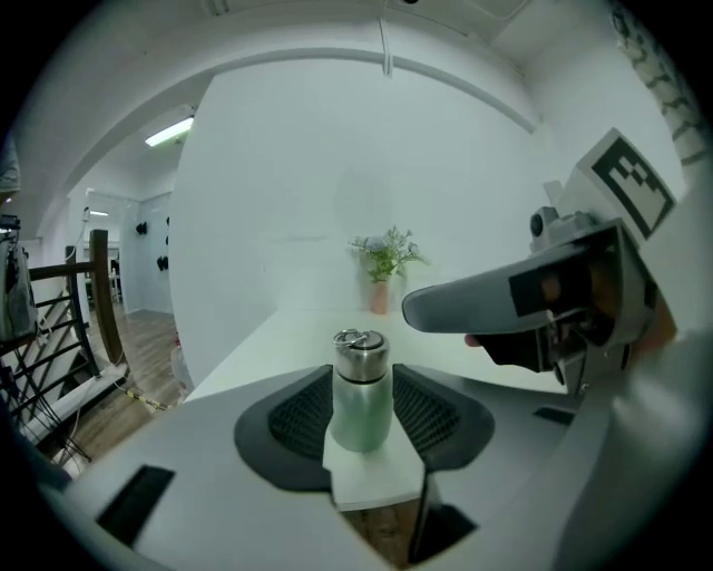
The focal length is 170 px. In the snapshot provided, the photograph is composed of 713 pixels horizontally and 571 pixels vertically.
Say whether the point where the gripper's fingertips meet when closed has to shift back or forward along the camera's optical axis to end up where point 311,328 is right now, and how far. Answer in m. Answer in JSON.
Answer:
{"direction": "forward", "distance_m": 0.388}

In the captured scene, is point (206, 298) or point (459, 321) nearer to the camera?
point (459, 321)

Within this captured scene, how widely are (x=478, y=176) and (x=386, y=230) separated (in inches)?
22.40

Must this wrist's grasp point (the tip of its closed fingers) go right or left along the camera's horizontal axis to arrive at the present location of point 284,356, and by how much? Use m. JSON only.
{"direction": "left", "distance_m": 0.176}

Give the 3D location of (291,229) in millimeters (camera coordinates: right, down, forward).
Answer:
(-256, -207, 599)

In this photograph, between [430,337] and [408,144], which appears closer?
[430,337]

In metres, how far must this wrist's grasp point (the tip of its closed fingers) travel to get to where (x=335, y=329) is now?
0.413

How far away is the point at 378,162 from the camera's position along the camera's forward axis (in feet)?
1.955

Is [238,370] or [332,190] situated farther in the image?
[332,190]

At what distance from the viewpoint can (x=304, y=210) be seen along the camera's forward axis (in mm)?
593

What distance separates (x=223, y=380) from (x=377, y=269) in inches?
20.31

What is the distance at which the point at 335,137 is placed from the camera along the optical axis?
0.562 metres

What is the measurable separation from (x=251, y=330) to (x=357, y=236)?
1.958ft

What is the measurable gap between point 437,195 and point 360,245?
1.335 ft

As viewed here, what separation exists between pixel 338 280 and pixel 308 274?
118 mm

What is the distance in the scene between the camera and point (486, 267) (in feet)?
2.332

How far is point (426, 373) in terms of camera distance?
0.270ft

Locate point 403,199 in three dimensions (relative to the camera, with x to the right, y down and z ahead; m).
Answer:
(0.182, -0.342, 0.627)

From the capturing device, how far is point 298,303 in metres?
0.647

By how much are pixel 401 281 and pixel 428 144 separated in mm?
643

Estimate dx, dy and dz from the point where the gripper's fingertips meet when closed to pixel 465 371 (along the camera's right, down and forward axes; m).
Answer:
(0.223, 0.138, 0.195)

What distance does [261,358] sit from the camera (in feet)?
1.056

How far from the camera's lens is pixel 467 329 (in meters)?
0.067

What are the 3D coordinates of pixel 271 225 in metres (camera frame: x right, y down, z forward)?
(-0.337, -0.223, 0.589)

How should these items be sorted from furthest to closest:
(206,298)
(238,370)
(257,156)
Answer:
(206,298), (257,156), (238,370)

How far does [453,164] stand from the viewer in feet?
2.038

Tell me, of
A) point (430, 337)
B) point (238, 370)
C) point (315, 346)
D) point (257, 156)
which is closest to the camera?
point (238, 370)
